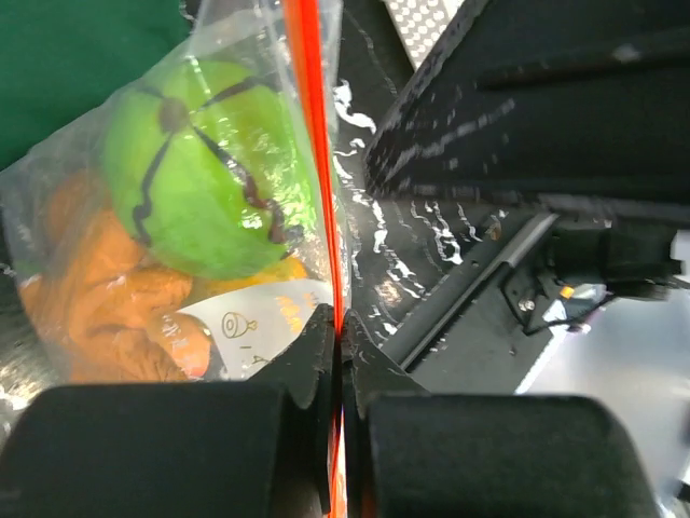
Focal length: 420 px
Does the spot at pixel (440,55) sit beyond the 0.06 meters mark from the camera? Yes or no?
Yes.
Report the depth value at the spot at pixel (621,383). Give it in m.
0.576 meters.
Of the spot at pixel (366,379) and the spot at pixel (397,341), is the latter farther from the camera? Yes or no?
Yes.
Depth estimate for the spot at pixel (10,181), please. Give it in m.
0.244 meters.
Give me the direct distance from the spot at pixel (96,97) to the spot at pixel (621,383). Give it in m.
0.679 meters.
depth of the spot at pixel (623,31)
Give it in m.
0.062 meters.
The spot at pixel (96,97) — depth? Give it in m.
0.260 meters.
